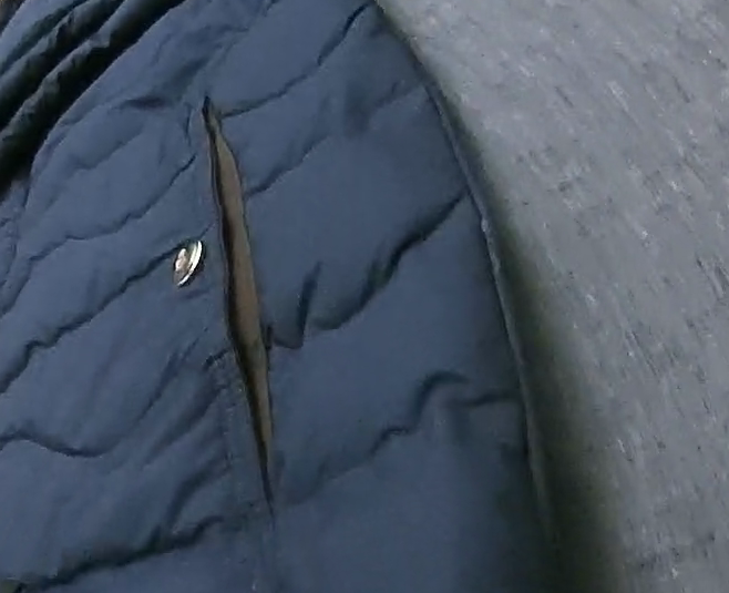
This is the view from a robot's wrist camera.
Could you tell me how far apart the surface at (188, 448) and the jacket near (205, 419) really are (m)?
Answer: 0.008 meters.
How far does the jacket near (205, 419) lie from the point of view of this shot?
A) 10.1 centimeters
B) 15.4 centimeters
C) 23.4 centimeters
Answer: B)
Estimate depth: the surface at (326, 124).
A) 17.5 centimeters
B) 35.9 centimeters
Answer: A)
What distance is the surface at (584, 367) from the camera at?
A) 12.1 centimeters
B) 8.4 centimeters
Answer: A)
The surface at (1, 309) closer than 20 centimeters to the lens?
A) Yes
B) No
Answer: B)
